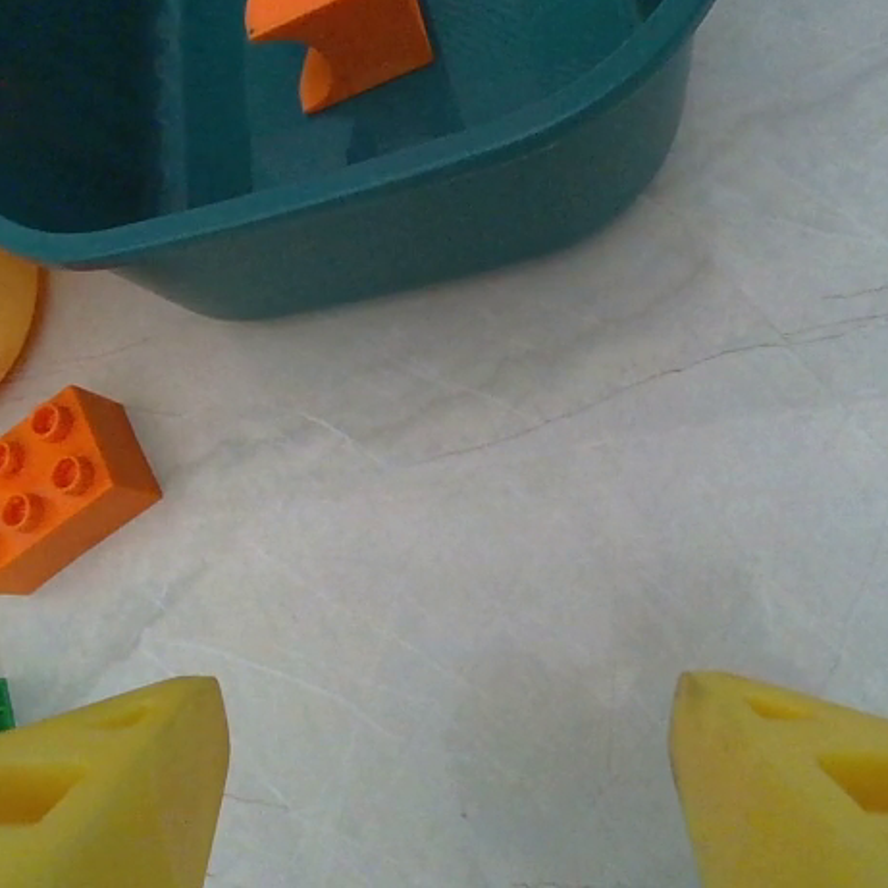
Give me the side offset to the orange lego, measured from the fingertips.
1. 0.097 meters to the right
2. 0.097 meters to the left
2
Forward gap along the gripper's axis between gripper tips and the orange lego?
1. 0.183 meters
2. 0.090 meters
2
